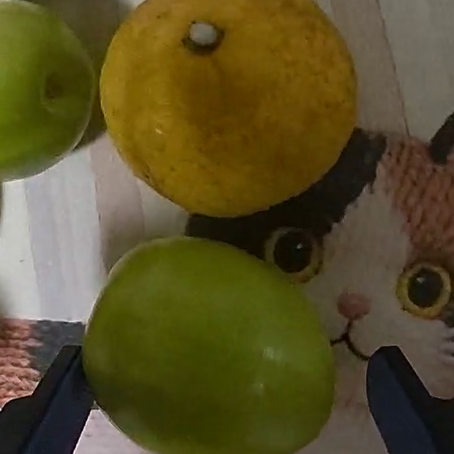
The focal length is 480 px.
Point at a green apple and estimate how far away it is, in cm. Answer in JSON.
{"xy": [208, 360], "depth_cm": 9.3}
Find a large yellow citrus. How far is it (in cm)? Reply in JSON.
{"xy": [225, 79], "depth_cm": 7.9}
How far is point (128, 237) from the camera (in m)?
0.146
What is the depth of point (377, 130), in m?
0.128
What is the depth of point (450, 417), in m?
0.078
